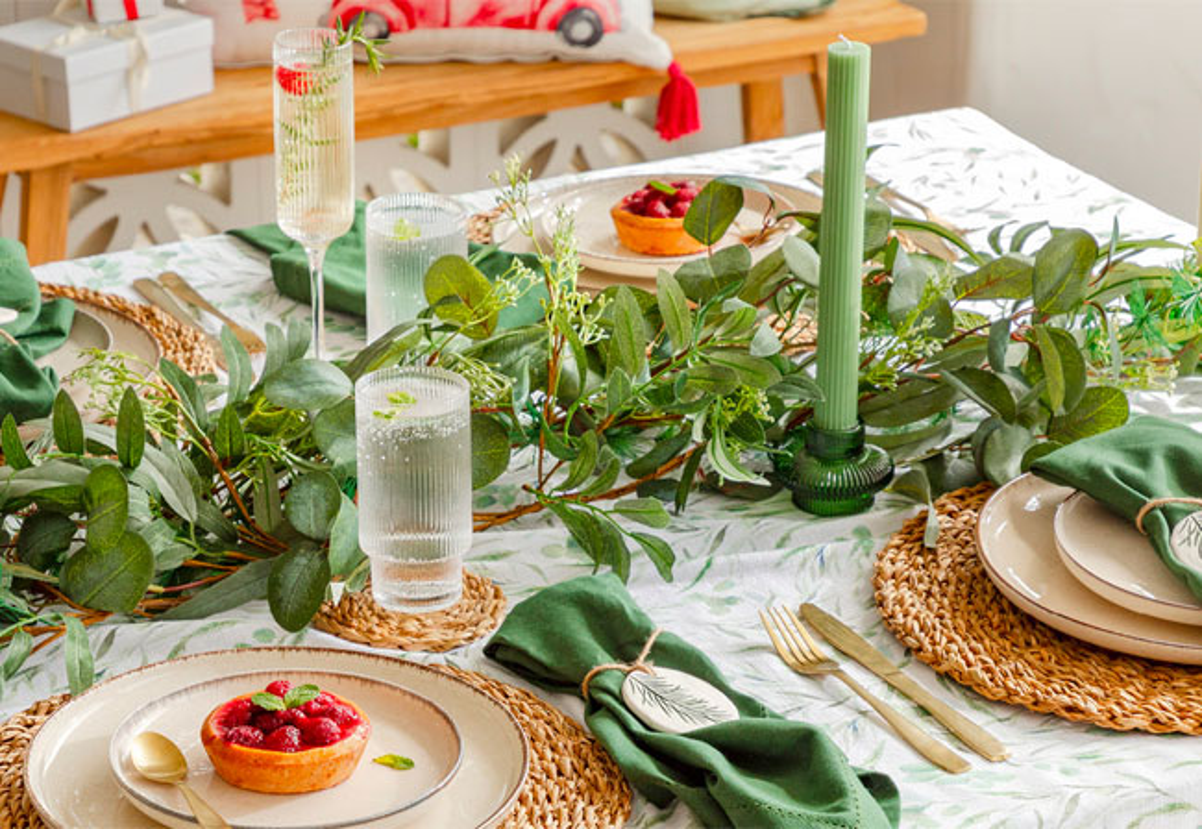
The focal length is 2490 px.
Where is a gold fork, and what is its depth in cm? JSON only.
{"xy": [823, 665], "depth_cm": 141.2}
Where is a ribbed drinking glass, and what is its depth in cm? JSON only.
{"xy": [315, 147], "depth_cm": 165.9}
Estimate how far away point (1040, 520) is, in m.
1.524
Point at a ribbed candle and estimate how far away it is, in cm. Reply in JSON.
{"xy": [844, 237], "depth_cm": 154.7}
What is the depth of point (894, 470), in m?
1.599
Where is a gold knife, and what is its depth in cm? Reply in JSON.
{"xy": [903, 681], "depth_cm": 139.5}
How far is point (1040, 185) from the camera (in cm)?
213.2
